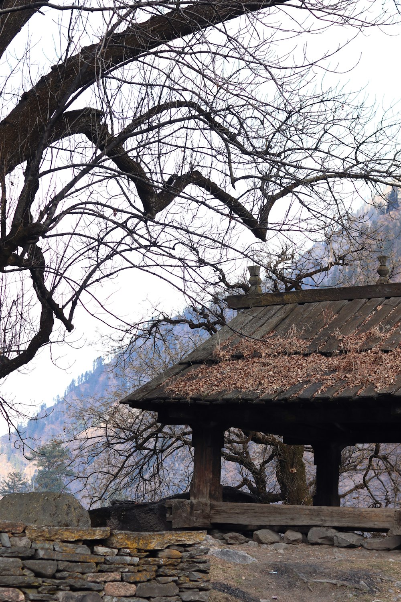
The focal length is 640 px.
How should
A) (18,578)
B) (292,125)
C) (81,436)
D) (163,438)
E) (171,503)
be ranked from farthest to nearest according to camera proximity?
(81,436) → (163,438) → (171,503) → (292,125) → (18,578)

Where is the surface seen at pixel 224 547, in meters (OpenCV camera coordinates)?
(0.26, 2.66, 6.93)

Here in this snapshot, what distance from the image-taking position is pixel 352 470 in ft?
46.9

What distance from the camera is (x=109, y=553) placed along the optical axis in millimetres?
4984

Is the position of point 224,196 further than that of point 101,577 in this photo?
Yes

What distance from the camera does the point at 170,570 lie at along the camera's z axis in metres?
5.22

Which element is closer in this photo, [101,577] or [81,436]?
[101,577]

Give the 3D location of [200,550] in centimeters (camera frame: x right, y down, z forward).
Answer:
(0, 207, 533)

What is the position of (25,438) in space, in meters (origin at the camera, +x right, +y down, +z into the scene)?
(-2.46, 1.93, 8.96)

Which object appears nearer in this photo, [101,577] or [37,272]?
[101,577]

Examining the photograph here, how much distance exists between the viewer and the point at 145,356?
15109 millimetres

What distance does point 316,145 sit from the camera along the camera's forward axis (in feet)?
20.3

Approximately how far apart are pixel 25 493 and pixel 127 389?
32.6ft

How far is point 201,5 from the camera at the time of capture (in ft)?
19.5

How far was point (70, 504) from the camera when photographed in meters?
5.26

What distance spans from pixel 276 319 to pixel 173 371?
156cm

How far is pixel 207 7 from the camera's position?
613 centimetres

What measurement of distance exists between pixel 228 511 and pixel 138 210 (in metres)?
3.97

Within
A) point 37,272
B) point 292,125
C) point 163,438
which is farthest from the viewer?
point 163,438

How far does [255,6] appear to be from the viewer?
5973 mm

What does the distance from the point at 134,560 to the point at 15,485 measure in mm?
31940

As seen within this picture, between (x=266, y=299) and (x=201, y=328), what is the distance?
14.1 feet

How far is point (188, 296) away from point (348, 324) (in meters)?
3.49
